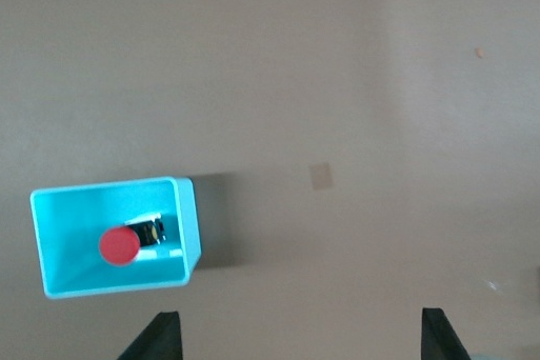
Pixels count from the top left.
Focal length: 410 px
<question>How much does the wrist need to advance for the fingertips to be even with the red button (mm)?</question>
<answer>226 millimetres</answer>
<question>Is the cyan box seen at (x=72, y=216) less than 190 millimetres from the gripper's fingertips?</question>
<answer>Nope</answer>
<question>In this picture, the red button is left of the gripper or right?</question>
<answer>Left</answer>
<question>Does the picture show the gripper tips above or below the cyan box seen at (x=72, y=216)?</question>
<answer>Below</answer>
